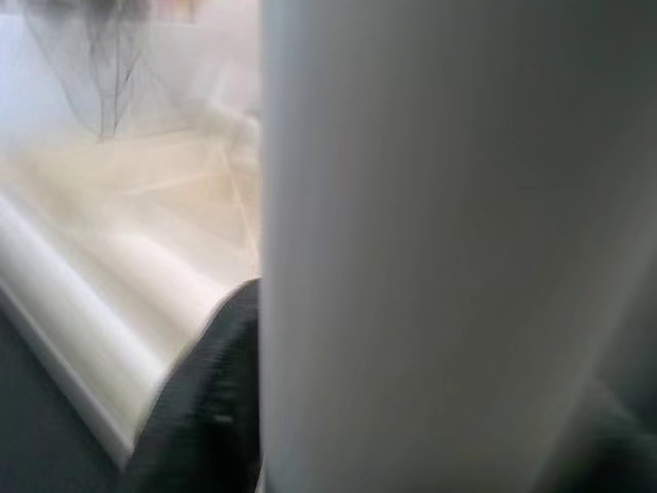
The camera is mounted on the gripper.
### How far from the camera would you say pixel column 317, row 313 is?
Looks like 5.7 centimeters.

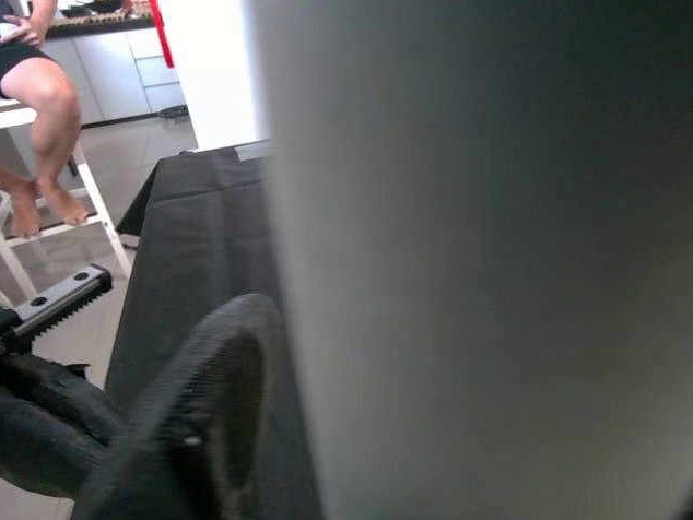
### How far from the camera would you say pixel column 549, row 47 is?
Looks like 3.8 centimeters.

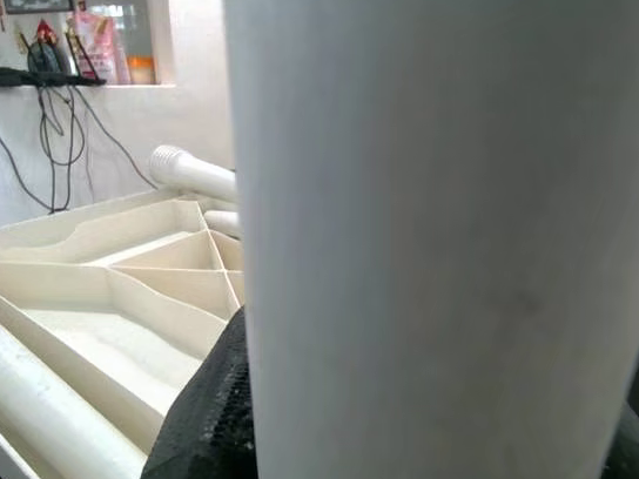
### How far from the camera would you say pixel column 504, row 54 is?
Looks like 3.9 centimeters.

